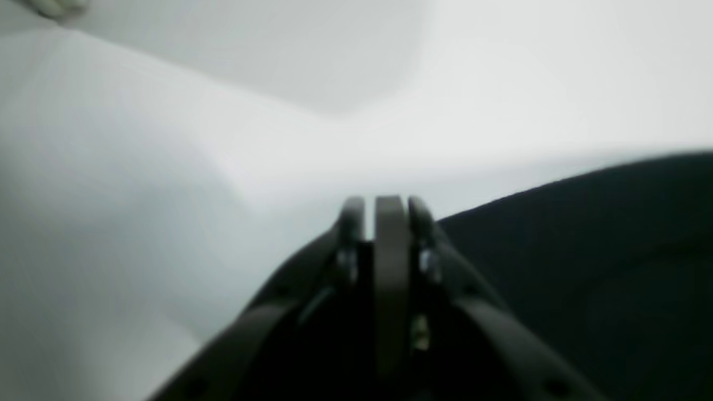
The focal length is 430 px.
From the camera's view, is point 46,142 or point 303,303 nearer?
point 303,303

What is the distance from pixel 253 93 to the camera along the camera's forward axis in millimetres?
227

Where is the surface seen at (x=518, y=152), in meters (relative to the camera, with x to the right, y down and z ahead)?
(0.077, -0.022, 0.202)

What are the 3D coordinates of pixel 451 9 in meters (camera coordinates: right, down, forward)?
(0.049, -0.097, 0.226)

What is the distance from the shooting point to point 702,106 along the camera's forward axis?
0.199 metres

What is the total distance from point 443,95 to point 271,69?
0.088m

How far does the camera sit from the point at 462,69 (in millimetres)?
217

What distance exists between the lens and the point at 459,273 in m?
0.088

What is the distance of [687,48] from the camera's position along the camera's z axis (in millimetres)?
207

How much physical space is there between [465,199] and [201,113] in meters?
0.139

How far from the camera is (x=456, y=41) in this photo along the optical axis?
22.1 cm

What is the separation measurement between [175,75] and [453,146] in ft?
0.486

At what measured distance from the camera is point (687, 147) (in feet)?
0.639

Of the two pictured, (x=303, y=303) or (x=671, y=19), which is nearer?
(x=303, y=303)

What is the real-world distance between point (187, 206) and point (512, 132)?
16.0cm

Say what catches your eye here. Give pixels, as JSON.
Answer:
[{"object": "dark cloth", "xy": [658, 271]}]

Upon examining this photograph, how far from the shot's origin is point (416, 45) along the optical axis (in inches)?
8.79
